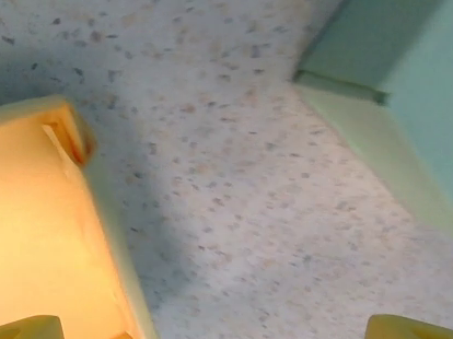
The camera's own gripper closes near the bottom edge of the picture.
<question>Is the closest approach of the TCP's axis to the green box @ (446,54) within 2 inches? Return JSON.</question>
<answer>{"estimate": false}</answer>
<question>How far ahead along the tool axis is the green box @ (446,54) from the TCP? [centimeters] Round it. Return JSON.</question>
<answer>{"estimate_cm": 8}</answer>
